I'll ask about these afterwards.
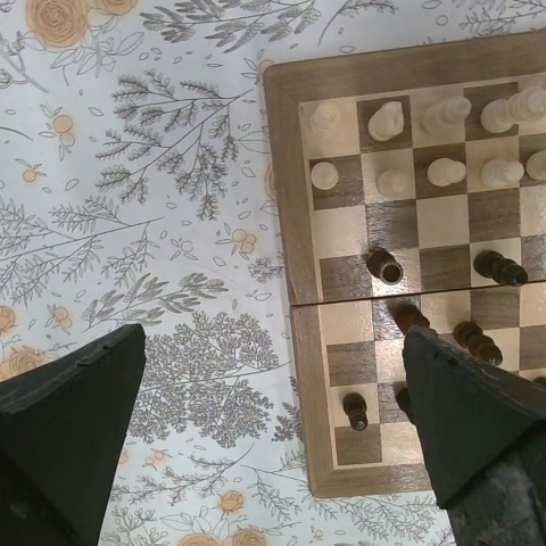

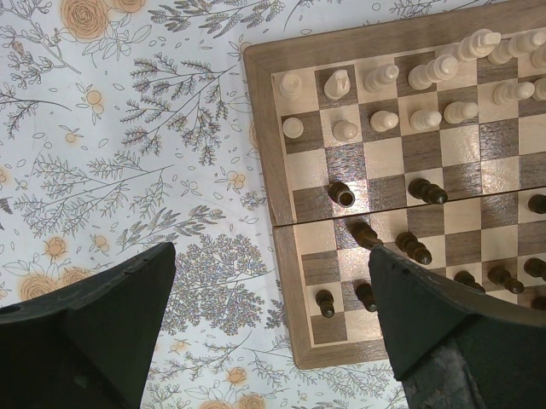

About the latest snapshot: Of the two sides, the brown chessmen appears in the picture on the right.
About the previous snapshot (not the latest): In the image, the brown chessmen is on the right.
